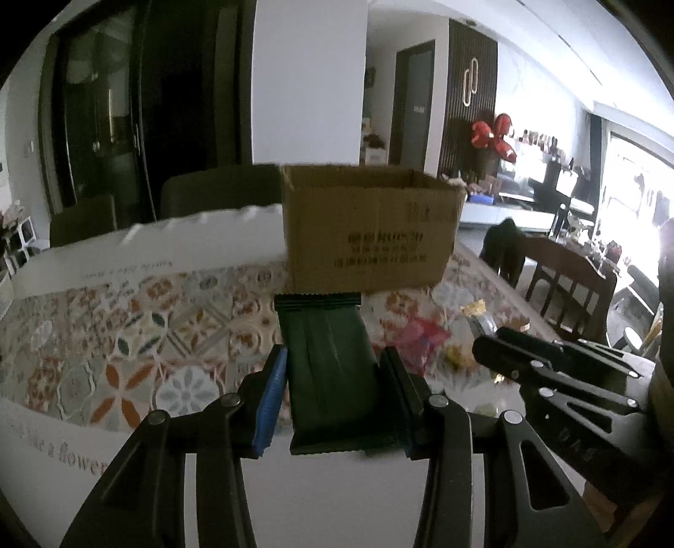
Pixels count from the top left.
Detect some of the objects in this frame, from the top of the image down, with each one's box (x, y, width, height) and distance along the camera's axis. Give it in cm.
1. red balloon: [494, 113, 18, 24]; 190.4 cm
2. red balloon: [471, 121, 23, 27]; 194.8 cm
3. red balloon: [492, 138, 25, 26]; 186.3 cm
4. dark wooden chair: [160, 164, 122, 55]; 63.7 cm
5. brown cardboard box: [282, 165, 183, 128]; 29.3 cm
6. brown cardboard box: [479, 175, 23, 22]; 214.9 cm

